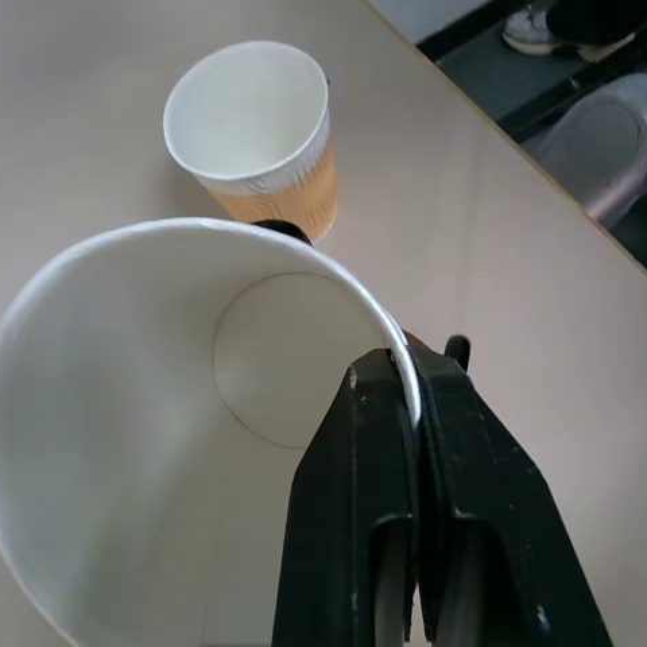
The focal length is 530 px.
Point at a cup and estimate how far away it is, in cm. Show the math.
Position in the image: (245, 115)
Opposite edges: (166, 140), (329, 140)
Apparent span = 329 - 166 = 163 px
Physical span: about 7.0 cm
Depth = focal length * physical span / apparent span = 530 * 7.0 / 163 = 22.8 cm
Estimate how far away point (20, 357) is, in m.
0.087
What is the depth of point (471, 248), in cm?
27.9
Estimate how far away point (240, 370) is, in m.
0.160
